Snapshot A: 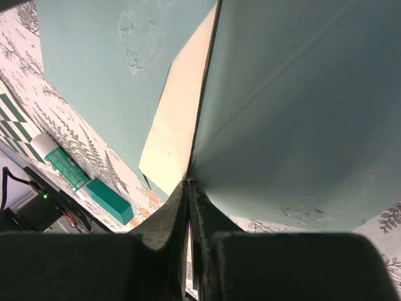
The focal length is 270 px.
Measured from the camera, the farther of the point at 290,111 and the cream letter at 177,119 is the cream letter at 177,119.
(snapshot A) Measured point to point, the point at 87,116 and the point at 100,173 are 3 inches apart.
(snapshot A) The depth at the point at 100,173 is 10 inches.
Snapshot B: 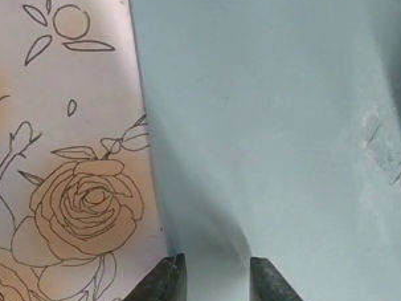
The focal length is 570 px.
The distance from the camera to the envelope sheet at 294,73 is 6 inches.
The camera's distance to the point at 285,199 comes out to 6 inches.
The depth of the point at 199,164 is 6 inches.
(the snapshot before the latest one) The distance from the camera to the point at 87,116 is 7 inches.
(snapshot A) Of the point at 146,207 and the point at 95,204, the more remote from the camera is the point at 95,204.
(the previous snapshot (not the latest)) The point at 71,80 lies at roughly 7 inches from the camera.
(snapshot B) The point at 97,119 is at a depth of 5 inches.
